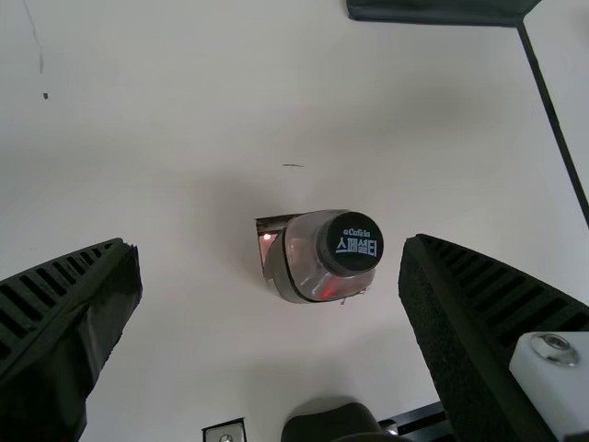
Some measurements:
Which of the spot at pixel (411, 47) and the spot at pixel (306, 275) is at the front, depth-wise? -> The spot at pixel (306, 275).
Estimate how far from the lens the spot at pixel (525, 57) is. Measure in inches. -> 21.2 inches.
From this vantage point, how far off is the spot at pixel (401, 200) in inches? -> 16.7 inches.
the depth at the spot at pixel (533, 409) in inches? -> 2.3 inches.
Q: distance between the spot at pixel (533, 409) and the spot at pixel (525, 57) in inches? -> 24.9 inches.
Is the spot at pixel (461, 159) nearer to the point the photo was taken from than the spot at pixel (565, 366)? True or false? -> False.
